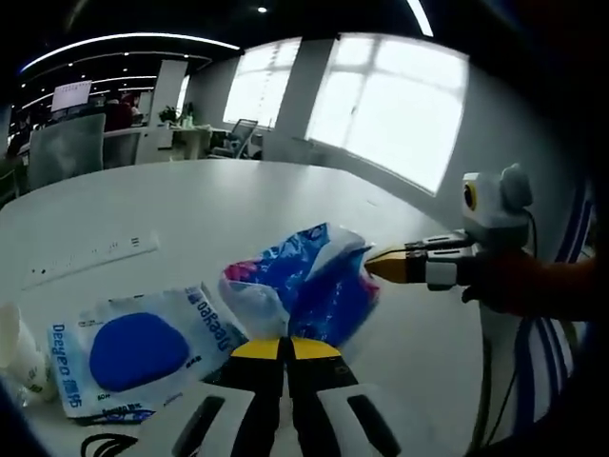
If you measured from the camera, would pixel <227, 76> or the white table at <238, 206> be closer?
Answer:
The white table at <238, 206>.
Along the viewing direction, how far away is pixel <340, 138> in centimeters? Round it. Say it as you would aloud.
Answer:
Two hundred eighteen centimetres.
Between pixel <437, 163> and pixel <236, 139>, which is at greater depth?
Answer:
Pixel <236, 139>.
